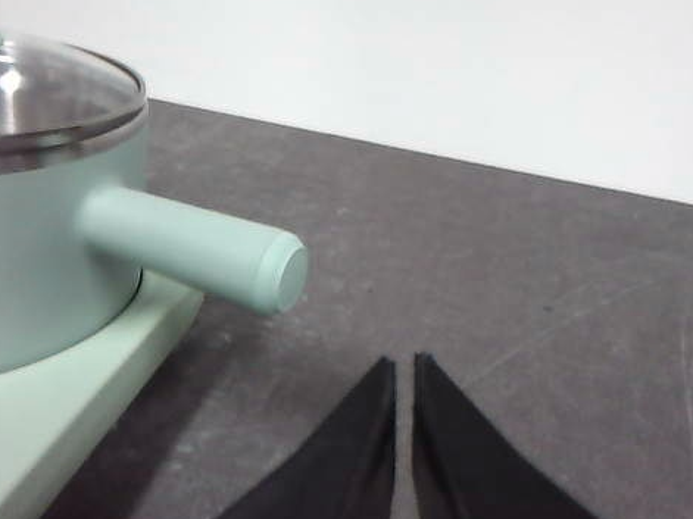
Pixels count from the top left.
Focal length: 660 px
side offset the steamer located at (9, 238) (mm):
left: 135
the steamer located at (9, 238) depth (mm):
228
